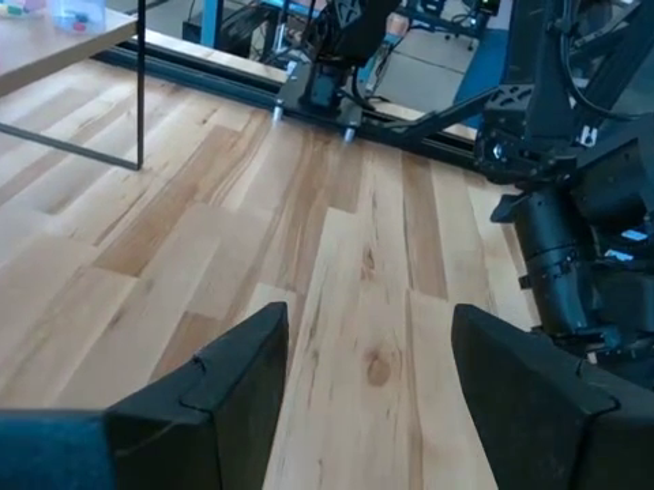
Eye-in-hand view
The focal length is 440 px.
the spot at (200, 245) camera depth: 39 cm.
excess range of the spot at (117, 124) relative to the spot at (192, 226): 10 cm.
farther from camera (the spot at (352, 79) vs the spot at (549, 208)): The spot at (352, 79).
